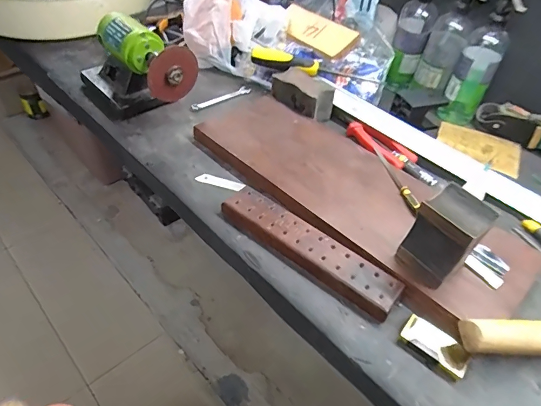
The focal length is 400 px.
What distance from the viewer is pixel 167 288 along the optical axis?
1328mm

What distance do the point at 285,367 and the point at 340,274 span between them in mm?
875

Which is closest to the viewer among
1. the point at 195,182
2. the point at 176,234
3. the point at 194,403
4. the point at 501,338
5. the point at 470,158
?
the point at 501,338

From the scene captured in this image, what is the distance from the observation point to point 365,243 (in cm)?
50.3

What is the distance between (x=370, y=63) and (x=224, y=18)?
0.991 ft

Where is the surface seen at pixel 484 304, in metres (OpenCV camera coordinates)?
(0.248, 0.118, 0.464)

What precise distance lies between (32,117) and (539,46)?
6.940 feet

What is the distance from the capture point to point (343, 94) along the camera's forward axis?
2.315 feet

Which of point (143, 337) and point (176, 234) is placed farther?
point (176, 234)

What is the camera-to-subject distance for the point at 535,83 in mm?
790

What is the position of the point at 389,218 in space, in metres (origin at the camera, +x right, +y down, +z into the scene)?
(0.155, 0.020, 0.524)

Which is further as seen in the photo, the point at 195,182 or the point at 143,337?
the point at 143,337

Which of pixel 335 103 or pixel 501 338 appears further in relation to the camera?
pixel 335 103

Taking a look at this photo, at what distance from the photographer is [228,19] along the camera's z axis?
0.792 metres

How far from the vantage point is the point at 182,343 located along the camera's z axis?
1193 mm

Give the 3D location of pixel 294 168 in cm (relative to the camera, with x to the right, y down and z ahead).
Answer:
(3.6, -5.1, 59.4)

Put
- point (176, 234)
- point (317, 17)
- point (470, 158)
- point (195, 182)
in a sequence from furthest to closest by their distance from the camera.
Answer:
point (176, 234), point (317, 17), point (470, 158), point (195, 182)

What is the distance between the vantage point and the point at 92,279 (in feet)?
4.711

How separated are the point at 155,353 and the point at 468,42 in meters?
1.120

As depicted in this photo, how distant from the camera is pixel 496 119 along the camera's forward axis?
722mm

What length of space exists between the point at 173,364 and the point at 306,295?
2.846ft

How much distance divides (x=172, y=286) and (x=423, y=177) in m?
0.953

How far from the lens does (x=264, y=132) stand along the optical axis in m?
0.655
